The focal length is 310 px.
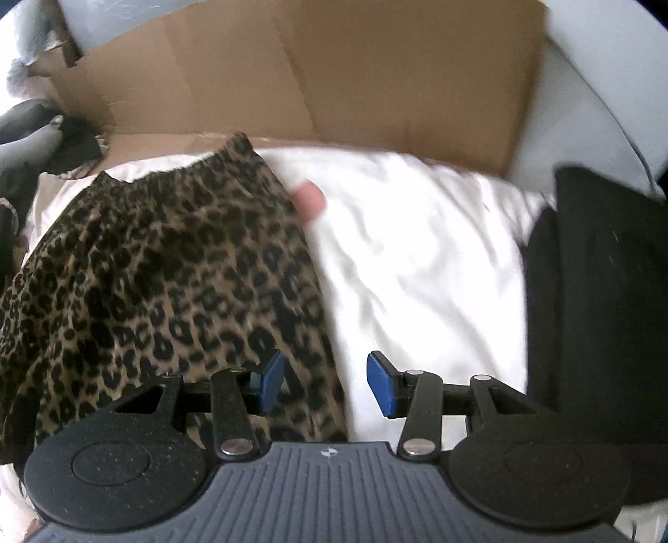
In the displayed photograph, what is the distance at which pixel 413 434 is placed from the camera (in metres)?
0.062

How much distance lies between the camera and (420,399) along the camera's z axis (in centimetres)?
7.9

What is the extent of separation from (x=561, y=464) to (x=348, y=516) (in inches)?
1.72

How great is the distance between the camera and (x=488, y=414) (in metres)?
0.066

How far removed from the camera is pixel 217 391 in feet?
0.265

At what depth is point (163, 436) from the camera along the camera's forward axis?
5.5 centimetres

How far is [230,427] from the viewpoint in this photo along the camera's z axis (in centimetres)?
6.4

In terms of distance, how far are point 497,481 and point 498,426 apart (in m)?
0.019

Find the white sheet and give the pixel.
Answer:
[418,259]

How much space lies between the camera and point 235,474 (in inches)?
1.91

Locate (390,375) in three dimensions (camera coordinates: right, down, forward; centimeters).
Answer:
(1.9, 2.9, 10.1)

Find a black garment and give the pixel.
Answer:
(593, 313)

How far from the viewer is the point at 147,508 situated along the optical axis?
0.035m

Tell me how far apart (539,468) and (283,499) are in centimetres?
4.9

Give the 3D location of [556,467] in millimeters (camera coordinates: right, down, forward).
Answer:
(44, 35, 43)
